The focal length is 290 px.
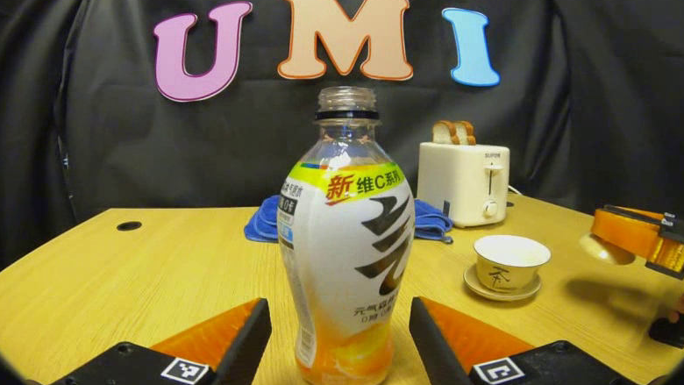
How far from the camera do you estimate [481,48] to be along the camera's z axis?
69.9 cm

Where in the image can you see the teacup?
[511, 263]

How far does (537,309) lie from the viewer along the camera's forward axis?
223 millimetres

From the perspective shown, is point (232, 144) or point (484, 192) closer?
point (484, 192)

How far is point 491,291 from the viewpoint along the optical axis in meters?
0.258

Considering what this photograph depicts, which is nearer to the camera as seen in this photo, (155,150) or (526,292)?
(526,292)

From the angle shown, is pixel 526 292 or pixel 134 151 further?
pixel 134 151

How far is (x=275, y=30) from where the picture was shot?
618 millimetres

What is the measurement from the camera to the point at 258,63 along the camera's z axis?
634 mm

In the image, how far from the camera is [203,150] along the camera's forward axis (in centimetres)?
66.3

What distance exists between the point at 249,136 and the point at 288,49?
280 millimetres

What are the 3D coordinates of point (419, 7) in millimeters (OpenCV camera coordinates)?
(235, -636, 655)

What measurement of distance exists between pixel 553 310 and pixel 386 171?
27.7 centimetres

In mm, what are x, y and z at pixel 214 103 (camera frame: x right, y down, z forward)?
(-333, -257, 641)

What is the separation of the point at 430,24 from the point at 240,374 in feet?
3.038

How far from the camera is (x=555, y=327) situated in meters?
0.186

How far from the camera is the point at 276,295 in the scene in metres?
0.290

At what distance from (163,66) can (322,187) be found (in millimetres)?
786

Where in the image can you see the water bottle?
(345, 246)
